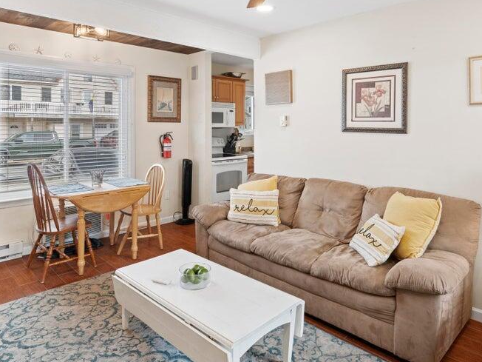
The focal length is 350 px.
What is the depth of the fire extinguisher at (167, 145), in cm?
463.7
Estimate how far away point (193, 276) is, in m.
2.027
